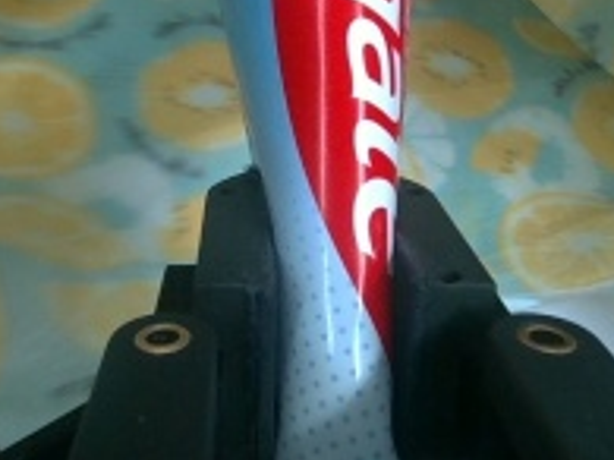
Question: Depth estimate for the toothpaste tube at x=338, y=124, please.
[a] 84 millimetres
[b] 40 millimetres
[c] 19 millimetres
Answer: [a]

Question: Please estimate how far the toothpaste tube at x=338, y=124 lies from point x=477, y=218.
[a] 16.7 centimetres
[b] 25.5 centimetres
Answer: [a]

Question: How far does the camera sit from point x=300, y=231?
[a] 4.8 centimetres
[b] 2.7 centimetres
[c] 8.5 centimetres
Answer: [c]

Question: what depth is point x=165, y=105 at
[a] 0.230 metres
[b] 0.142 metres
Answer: [a]

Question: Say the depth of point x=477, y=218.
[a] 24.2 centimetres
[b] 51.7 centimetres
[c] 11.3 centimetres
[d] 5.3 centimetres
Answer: [a]

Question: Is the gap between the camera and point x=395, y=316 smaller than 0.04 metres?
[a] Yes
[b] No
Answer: [b]

